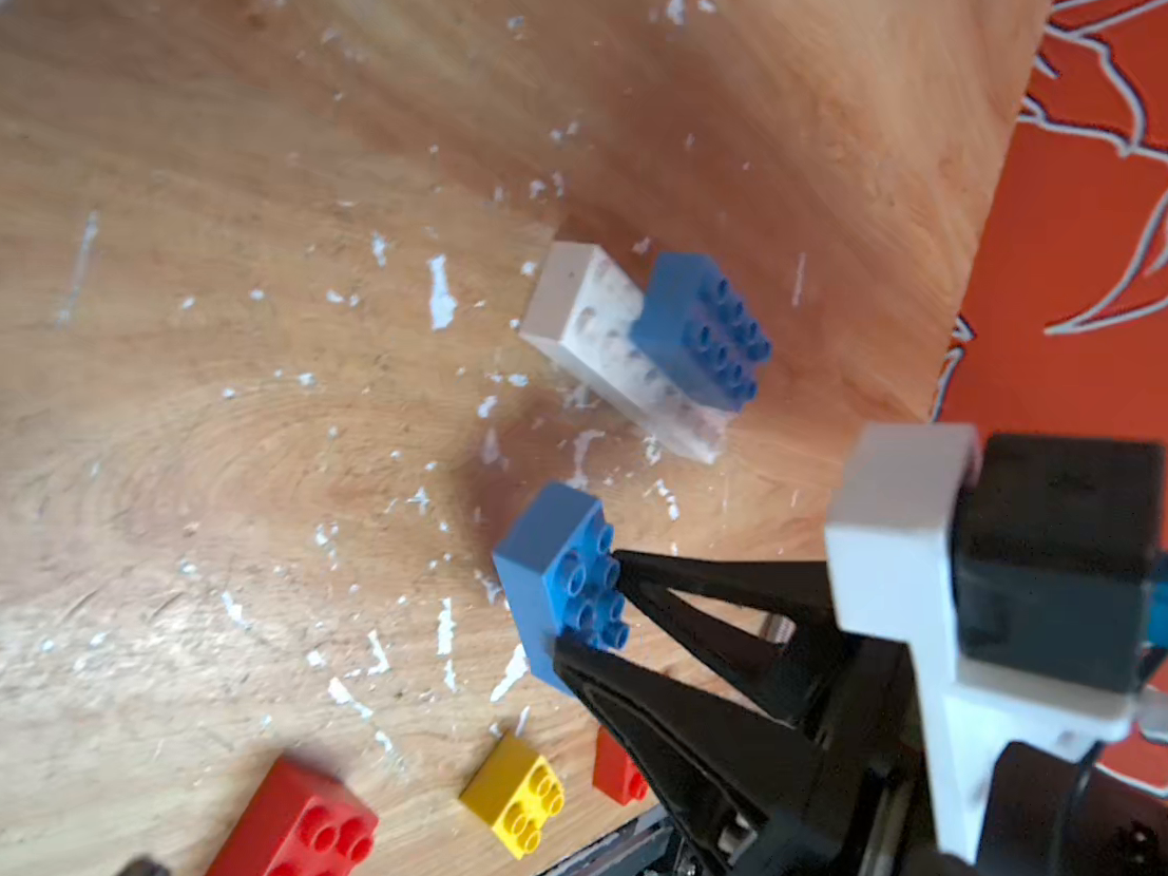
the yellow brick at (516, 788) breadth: 3.0 centimeters
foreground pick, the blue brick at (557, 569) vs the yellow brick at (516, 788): the blue brick
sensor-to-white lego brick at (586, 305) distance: 22.4 centimeters
